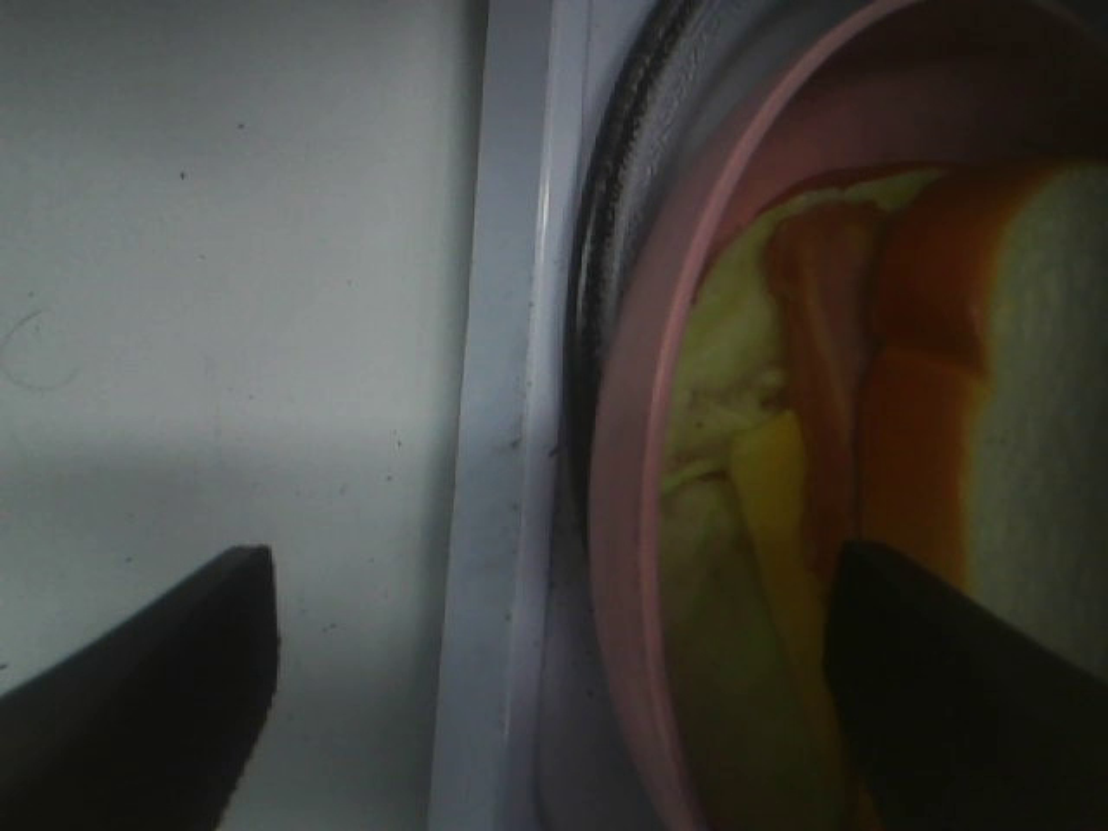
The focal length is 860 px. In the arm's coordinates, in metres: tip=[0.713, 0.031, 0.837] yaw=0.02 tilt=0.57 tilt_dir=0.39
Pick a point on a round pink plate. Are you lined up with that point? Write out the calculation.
Round pink plate: pixel (624, 572)
Going straight down, the gripper lands at: (340, 461)
Gap right in the image ~ 0.017 m
Gap up in the image ~ -0.001 m
Image right, in the arm's axes = (cos(yaw), sin(yaw)) = (cos(0.02), sin(0.02)) = (1.000, 0.020)
Image up, in the arm's axes = (-sin(yaw), cos(yaw)) = (-0.020, 1.000)
Move = gap right * image right + gap up * image up = 0.017 * (1.000, 0.020) + (-0.001) * (-0.020, 1.000) = (0.017, -0.001) m
Goal = tip + move = (0.713, 0.031) + (0.017, -0.001) = (0.730, 0.030) m
Distance to move = sqrt(0.017**2 + (-0.001)**2) = 0.017 m
Lined up (within 0.02 m)? 0.017 < 0.02, so yes
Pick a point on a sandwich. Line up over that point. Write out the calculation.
Sandwich: pixel (816, 518)
Going straight down, the gripper lands at: (340, 461)
Gap right in the image ~ 0.063 m
Gap up in the image ~ 0.000 m
Image right, in the arm's axes = (cos(yaw), sin(yaw)) = (cos(0.02), sin(0.02)) = (1.000, 0.020)
Image up, in the arm's axes = (-sin(yaw), cos(yaw)) = (-0.020, 1.000)
Move = gap right * image right + gap up * image up = 0.063 * (1.000, 0.020) + 0.000 * (-0.020, 1.000) = (0.063, 0.001) m
Goal = tip + move = (0.713, 0.031) + (0.063, 0.001) = (0.776, 0.032) m
Distance to move = sqrt(0.063**2 + 0.001**2) = 0.063 m
Lined up already (within 0.02 m)? 0.063 >= 0.02, so no
